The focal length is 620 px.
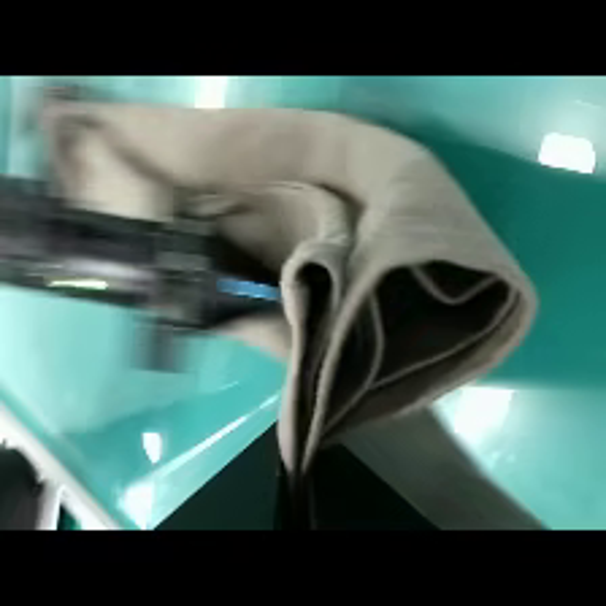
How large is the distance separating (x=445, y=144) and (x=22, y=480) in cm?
59.8

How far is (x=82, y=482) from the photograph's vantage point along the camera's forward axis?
69.8 centimetres

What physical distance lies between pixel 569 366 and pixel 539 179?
0.099 m

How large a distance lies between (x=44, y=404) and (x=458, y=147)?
0.566m

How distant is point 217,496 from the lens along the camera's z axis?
0.142m

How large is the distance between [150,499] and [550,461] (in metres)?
0.401

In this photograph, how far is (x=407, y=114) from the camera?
1.151 ft

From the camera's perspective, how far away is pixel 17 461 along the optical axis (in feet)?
2.406

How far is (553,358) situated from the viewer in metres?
0.332

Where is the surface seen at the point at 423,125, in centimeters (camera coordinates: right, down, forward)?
(8.9, -11.8, 34.6)

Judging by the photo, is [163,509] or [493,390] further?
[163,509]

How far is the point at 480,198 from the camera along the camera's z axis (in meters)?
0.334

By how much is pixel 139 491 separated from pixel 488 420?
0.388 metres

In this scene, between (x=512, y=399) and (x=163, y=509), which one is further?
(x=163, y=509)

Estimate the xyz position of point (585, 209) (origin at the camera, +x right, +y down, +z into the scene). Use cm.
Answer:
(15.8, -6.2, 30.5)

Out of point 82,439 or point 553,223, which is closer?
point 553,223

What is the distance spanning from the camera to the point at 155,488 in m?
0.614

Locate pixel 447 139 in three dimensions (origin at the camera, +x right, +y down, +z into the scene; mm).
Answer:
(101, -108, 339)

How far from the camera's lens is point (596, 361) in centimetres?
31.9

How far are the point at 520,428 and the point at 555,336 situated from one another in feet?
0.193

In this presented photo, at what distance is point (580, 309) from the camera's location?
0.317 meters
